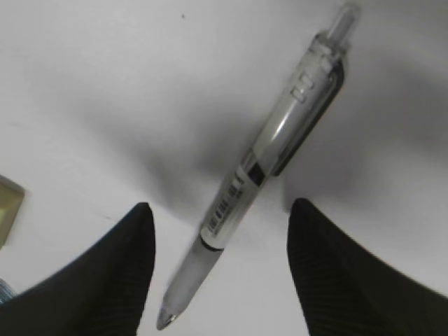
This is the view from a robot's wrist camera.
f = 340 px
Suppose the image is rotated so its left edge becomes the top edge. Would the eraser at (8, 203) be below or above the grey pen at (259, 169)?
above

In a copy of this image mirrored left-to-right, is the grey pen at (259, 169) to the left or right of the eraser at (8, 203)?
left

